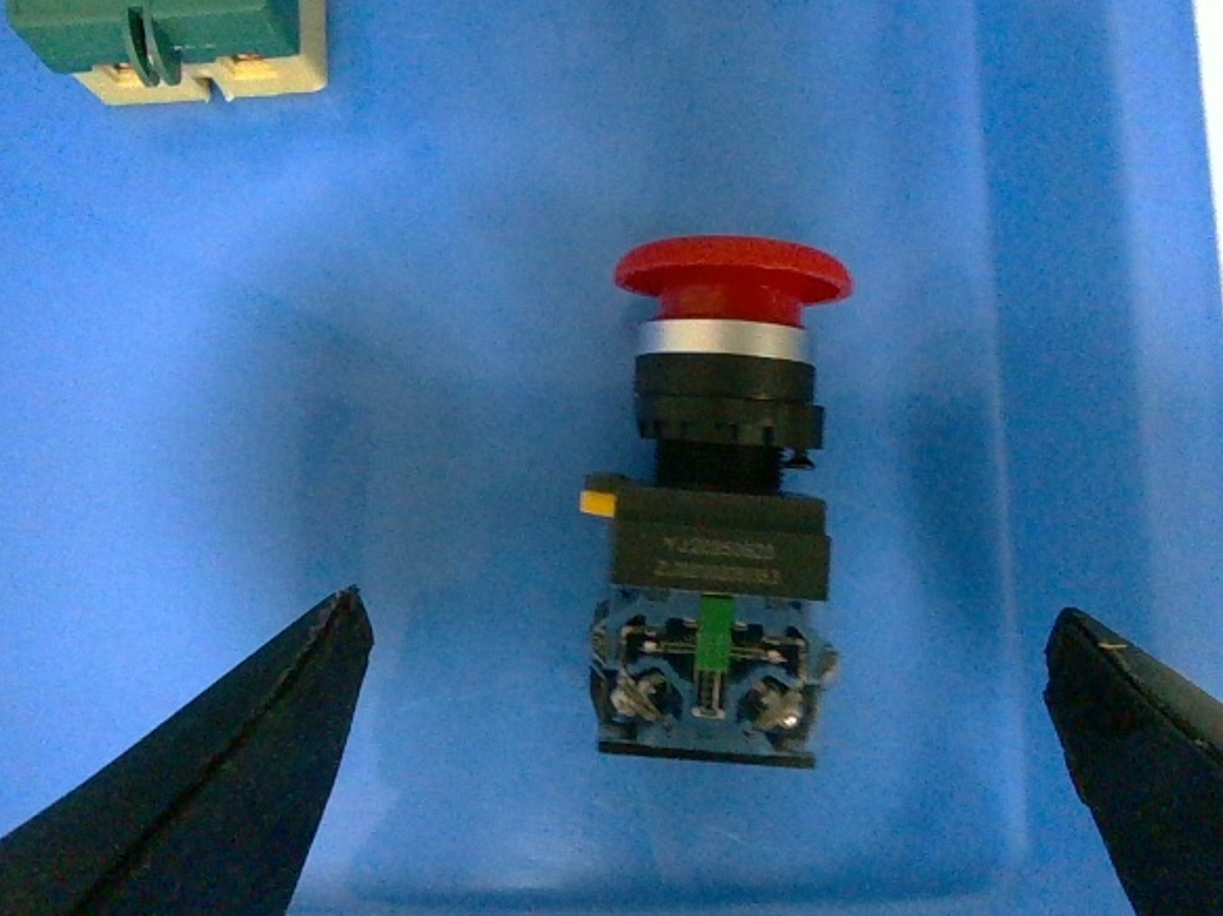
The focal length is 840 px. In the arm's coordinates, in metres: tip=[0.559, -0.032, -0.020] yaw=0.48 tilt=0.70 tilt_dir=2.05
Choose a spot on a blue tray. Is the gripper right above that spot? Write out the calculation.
Blue tray: at (286, 349)
Going straight down, the gripper lands at: (679, 597)
Error right in the picture ≈ -0.073 m
Error up in the picture ≈ 0.045 m
Picture right, in the arm's axes = (cos(yaw), sin(yaw)) = (cos(0.48), sin(0.48)) = (0.887, 0.462)
Picture up, in the arm's axes = (-sin(yaw), cos(yaw)) = (-0.462, 0.887)
Move = error right × picture right + error up × picture up = -0.073 × (0.887, 0.462) + 0.045 × (-0.462, 0.887) = (-0.086, 0.006) m
New position = tip + move = (0.559, -0.032) + (-0.086, 0.006) = (0.473, -0.026) m
Length of the move = √((-0.086)² + 0.006²) = 0.086 m
Lined up (within 0.02 m)? 0.086 ≥ 0.02, so no
